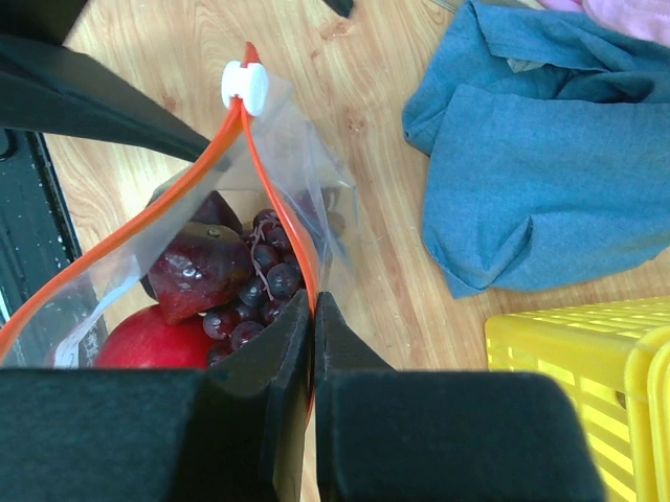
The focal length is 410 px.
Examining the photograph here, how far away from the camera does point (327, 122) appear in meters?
0.378

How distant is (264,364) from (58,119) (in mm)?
102

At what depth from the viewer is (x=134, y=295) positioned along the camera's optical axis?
36.6 cm

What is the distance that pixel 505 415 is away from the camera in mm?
31

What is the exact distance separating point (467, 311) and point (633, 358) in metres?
0.221

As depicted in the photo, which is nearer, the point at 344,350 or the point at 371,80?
the point at 344,350

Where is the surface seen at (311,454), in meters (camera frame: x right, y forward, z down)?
(-0.019, 0.375, 0.191)

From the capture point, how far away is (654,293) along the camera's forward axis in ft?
1.299

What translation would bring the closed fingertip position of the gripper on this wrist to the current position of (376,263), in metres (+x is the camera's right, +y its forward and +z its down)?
(0.048, 0.231, -0.006)

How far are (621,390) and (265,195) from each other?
292mm

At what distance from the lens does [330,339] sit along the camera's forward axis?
0.097 metres

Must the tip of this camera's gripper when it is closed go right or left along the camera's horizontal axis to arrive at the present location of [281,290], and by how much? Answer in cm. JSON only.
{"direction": "left", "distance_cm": 2.1}

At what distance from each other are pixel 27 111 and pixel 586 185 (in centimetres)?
36.2

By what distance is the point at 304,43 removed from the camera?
0.378 meters

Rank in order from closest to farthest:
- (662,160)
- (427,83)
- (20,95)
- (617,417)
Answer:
(20,95) → (617,417) → (662,160) → (427,83)

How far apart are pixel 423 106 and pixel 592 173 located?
0.485 feet

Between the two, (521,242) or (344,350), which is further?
(521,242)

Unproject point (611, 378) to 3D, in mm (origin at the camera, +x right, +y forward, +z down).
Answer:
(134, 192, 62)

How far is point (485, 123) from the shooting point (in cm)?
33.8

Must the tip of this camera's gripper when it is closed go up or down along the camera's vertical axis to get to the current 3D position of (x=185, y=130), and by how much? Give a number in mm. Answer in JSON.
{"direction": "up", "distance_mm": 67}

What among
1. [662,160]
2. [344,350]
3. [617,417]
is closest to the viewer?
[344,350]

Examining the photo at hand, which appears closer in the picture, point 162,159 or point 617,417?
point 617,417

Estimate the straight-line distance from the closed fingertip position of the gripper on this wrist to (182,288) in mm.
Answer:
88

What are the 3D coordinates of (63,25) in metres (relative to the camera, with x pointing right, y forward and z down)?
(-0.099, 0.149, -0.083)

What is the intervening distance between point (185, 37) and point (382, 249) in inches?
10.51

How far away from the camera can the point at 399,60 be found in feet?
1.255

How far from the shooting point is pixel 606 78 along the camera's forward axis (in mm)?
312
